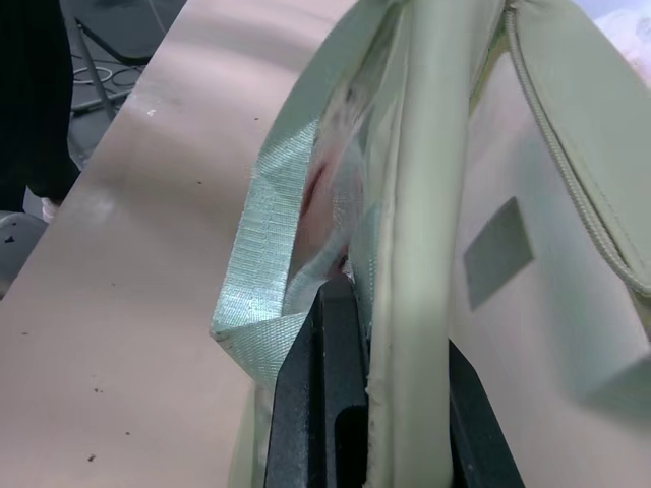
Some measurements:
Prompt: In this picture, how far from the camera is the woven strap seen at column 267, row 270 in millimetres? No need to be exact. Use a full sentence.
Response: The woven strap seen at column 267, row 270 appears at a camera distance of 123 mm.

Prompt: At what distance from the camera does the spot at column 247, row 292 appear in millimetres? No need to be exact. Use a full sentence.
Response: The range from the camera to the spot at column 247, row 292 is 118 mm.

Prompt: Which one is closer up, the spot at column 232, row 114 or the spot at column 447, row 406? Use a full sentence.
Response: Checking the spot at column 232, row 114 against the spot at column 447, row 406, the one with less depth is the spot at column 447, row 406.

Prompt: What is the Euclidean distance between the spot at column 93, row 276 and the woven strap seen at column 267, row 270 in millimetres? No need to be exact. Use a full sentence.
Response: Going straight from the spot at column 93, row 276 to the woven strap seen at column 267, row 270 covers 158 mm.

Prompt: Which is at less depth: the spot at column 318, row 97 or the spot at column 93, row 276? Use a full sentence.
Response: Comparing the spot at column 318, row 97 and the spot at column 93, row 276, the smaller distance from the camera belongs to the spot at column 318, row 97.

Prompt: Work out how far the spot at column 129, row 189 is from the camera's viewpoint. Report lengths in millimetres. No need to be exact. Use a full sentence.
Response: The distance between the lens and the spot at column 129, row 189 is 276 mm.

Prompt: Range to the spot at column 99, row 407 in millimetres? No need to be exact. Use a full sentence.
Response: From the look of it, the spot at column 99, row 407 is 193 mm from the camera.

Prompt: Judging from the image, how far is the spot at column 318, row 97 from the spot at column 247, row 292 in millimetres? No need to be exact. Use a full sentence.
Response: A straight line from the spot at column 318, row 97 to the spot at column 247, row 292 would be 76 mm long.

